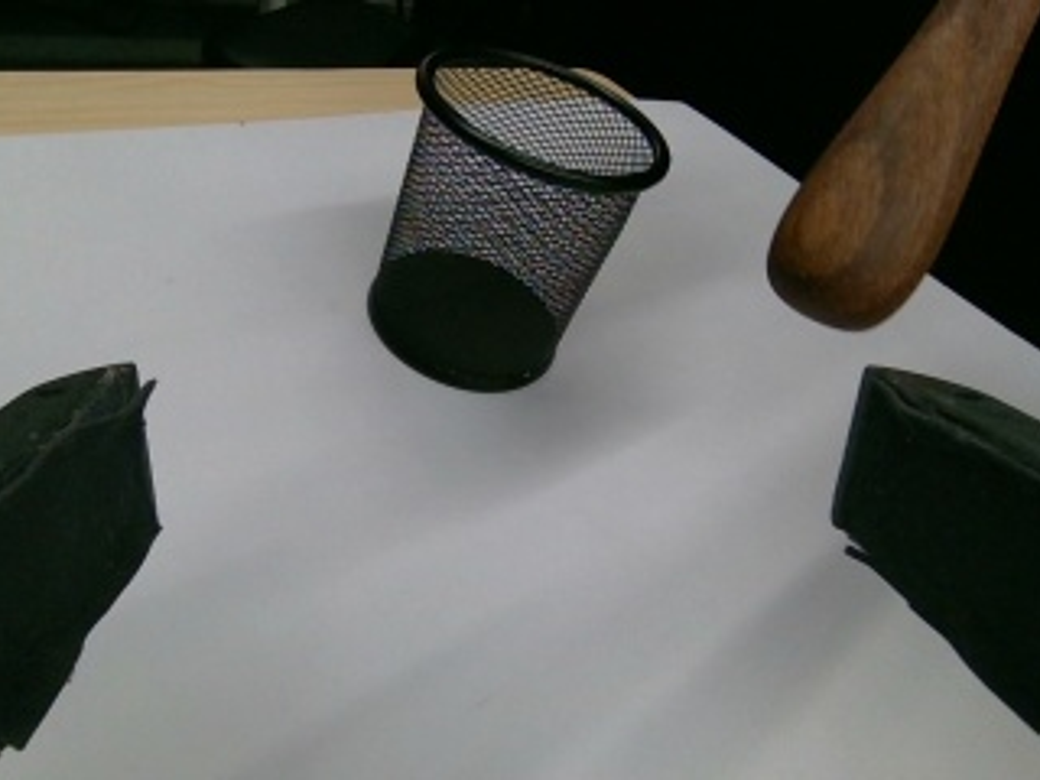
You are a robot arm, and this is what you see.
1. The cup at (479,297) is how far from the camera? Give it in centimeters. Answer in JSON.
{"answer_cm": 24.8}
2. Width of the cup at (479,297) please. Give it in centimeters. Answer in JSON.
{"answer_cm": 7.5}
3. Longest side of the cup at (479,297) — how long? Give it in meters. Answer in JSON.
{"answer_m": 0.126}
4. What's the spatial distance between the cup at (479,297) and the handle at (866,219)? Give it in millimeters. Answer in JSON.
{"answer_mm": 134}
